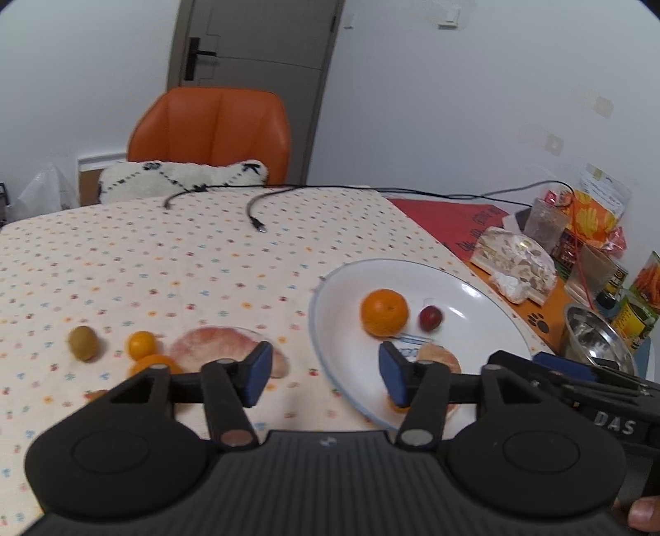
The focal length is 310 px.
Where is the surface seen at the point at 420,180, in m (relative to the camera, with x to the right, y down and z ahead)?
(0.354, -0.364, 1.100)

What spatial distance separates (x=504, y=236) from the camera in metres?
0.405

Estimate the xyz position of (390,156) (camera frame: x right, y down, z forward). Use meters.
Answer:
(0.264, -0.507, 1.214)

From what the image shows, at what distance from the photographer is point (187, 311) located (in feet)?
0.828

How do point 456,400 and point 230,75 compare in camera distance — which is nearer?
point 456,400

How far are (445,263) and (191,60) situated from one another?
1526mm

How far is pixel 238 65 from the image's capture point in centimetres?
126.4

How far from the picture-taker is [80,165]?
1.108m

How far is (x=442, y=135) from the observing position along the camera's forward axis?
0.967 metres

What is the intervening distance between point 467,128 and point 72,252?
1083 mm

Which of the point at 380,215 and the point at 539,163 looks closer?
the point at 380,215

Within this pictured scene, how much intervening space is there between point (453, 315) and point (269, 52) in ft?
5.372

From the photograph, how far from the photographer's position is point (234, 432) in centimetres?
6.2

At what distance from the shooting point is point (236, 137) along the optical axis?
78.1 centimetres

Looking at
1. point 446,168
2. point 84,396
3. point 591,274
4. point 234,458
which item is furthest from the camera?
point 446,168

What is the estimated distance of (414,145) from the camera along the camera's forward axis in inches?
42.97

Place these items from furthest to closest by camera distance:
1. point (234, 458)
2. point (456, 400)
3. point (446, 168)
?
1. point (446, 168)
2. point (456, 400)
3. point (234, 458)

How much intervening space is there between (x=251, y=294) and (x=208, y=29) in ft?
5.076

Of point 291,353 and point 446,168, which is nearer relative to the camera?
point 291,353

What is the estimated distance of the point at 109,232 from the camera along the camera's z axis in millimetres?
324

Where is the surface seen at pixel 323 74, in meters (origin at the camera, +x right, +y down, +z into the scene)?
(-0.030, -1.163, 1.503)

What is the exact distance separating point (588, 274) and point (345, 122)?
1.358 m

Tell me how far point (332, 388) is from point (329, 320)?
5.4cm
